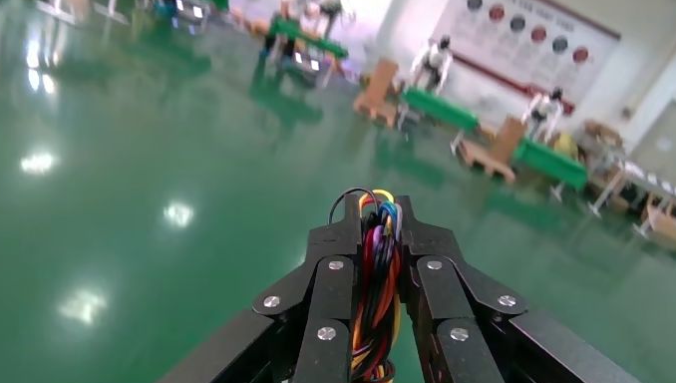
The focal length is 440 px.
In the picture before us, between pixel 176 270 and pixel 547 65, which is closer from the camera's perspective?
pixel 176 270

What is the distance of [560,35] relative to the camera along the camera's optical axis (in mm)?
6913

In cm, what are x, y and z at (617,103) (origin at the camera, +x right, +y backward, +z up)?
(464.0, -708.4, 146.3)

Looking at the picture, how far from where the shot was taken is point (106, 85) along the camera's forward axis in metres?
3.300

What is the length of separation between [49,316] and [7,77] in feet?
6.698

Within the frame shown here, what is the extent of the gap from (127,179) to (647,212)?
6558 millimetres

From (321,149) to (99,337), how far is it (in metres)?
2.732

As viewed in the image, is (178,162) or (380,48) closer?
(178,162)

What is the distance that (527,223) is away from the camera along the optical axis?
4.228 m

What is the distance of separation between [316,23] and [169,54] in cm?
250.8

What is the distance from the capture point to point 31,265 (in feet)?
5.482

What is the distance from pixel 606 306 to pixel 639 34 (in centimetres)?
557.5

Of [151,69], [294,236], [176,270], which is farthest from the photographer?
[151,69]

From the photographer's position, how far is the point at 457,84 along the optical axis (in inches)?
280.32

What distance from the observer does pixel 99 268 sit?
5.898ft

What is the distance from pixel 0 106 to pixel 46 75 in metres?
0.628

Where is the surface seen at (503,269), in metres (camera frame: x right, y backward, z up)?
(1.208, -3.131, -0.574)

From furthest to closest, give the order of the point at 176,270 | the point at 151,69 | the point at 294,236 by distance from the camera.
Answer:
1. the point at 151,69
2. the point at 294,236
3. the point at 176,270

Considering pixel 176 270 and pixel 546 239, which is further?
pixel 546 239

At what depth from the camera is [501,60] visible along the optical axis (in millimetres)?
7096

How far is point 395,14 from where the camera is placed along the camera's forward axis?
7.048 m

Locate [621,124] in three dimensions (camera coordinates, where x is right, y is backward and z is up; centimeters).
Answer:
(479.0, -720.0, 113.6)

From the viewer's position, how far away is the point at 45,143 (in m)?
2.377
